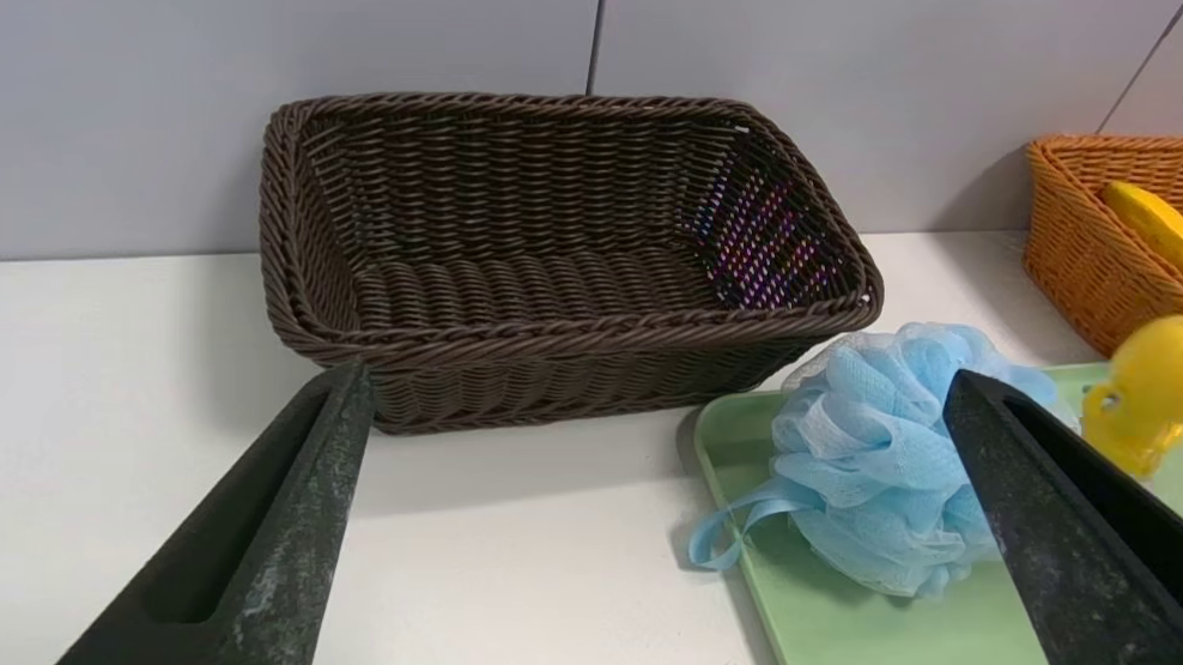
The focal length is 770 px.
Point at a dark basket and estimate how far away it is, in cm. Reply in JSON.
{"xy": [551, 334], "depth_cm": 33.1}
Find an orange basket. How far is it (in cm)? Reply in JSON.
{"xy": [1102, 265], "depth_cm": 51.0}
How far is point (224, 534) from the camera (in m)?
0.086
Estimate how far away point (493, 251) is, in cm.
49.7
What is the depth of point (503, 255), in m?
0.500
